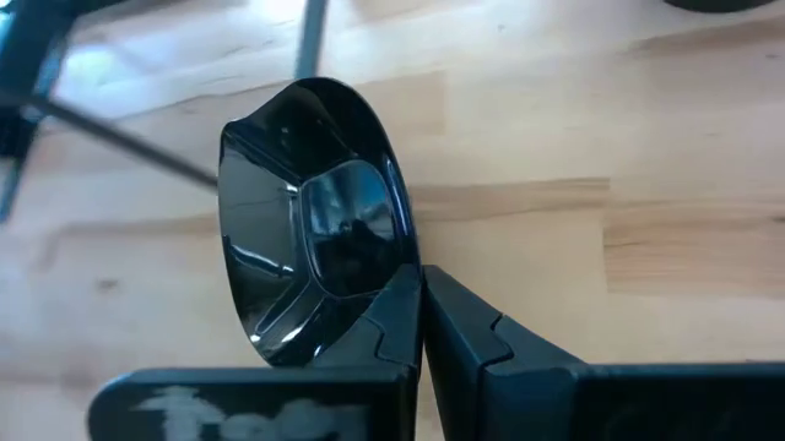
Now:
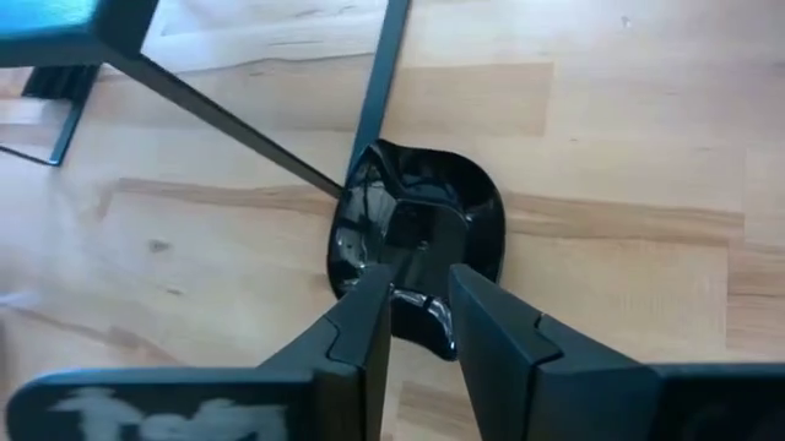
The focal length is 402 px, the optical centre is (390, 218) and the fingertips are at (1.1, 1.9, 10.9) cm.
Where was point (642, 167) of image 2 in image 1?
[527, 149]
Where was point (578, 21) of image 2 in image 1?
[462, 32]
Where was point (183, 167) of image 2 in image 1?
[125, 205]
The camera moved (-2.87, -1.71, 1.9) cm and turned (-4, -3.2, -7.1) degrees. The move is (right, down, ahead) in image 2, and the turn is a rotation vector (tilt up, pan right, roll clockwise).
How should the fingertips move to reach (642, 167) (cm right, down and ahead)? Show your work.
Same point in image 1: (527, 149)
Lens distortion: small
Without the rotation = (527, 149) rotated by (4, 3.2, 7.1) degrees = (564, 138)
Disparity in x = 564 − 642 = -78 px
Pixels from centre = 564 − 390 = 174 px
Depth = (focal length × move right − pixels from centre × move ahead) ÷ disparity = (402 × (-2.87) − 174 × 1.9) ÷ (-78) = (-1153.74 − 330.6) ÷ (-78) = -1484.34 ÷ (-78) = 19.0 cm
Right of the camera = (x − centre x) × depth ÷ focal length = (642 − 390) × 19.0 ÷ 402 = 11.9 cm
Down from the camera = (y − centre y) × depth ÷ focal length = (167 − 218) × 19.0 ÷ 402 = -2.4 cm
From the fingertips = (right, down, depth) − fingertips = (11.9, -2.4, 19.0) − (1.1, 1.9, 10.9) = (10.8, -4.3, 8.1) cm
Between the fingers? no
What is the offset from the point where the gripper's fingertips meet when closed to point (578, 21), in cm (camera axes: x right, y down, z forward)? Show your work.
Same point in image 1: (462, 32)
Lens distortion: small
Without the rotation = (462, 32) rotated by (4, 3.2, 7.1) degrees = (514, 6)
Disparity in x = 514 − 578 = -64 px
Pixels from centre = 514 − 390 = 124 px
Depth = (focal length × move right − pixels from centre × move ahead) ÷ disparity = (402 × (-2.87) − 124 × 1.9) ÷ (-64) = (-1153.74 − 235.6) ÷ (-64) = -1389.34 ÷ (-64) = 21.7 cm
Right of the camera ≈ 10.3 cm
Down from the camera ≈ -10.8 cm
From the fingertips = (right, down, depth) − fingertips = (10.3, -10.8, 21.7) − (1.1, 1.9, 10.9) = (9.2, -12.7, 10.8) cm
Between the fingers? no
